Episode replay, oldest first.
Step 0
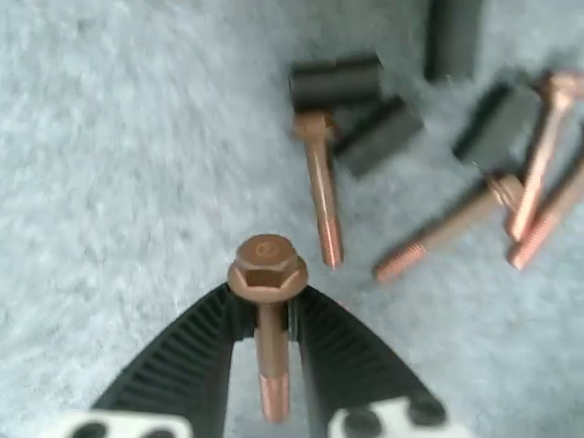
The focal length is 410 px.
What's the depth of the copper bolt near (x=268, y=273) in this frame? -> 114 mm
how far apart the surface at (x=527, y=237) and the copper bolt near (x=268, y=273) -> 141 mm
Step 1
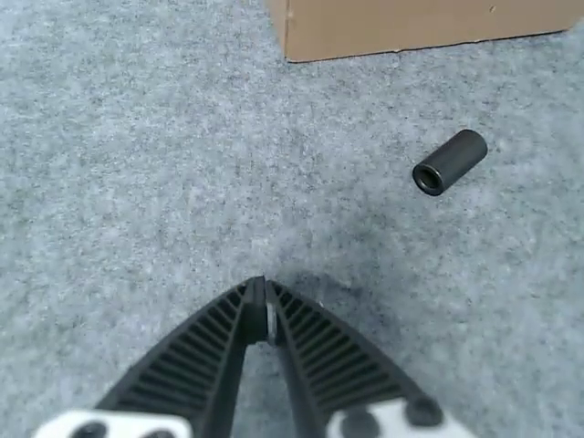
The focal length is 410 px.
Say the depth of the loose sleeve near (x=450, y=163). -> 193 mm
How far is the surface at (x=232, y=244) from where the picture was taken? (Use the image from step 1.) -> 185 mm
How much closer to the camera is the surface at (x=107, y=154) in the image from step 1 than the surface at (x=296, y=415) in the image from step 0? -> 34 mm
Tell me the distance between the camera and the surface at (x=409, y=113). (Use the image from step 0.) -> 161 mm
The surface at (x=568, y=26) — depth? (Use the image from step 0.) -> 165 mm
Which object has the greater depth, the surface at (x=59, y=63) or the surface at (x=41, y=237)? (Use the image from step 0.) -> the surface at (x=41, y=237)
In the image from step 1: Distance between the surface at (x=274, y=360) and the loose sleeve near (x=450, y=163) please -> 119 mm
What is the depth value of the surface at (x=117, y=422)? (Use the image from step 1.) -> 72 mm
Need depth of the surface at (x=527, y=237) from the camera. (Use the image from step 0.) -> 193 mm
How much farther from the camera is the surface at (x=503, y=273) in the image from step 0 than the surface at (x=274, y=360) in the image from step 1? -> 43 mm
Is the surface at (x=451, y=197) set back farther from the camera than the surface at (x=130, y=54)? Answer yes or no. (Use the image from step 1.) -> no
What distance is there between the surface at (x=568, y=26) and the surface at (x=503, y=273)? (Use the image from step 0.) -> 113 mm
